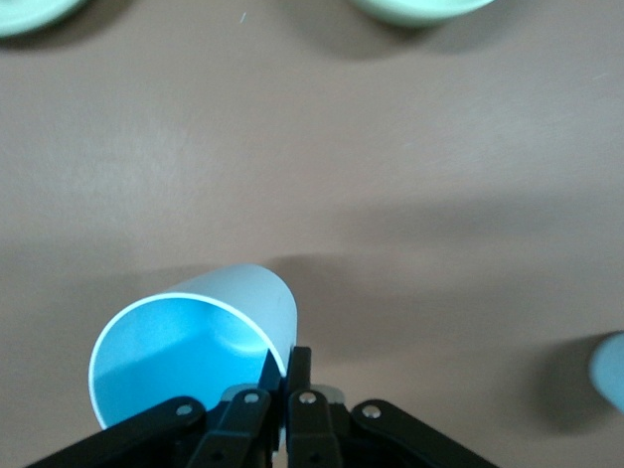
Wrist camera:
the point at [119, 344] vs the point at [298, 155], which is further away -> point at [298, 155]
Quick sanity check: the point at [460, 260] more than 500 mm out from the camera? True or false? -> False.
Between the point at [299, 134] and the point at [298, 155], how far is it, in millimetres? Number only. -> 14
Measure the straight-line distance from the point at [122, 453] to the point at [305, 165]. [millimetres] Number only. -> 205
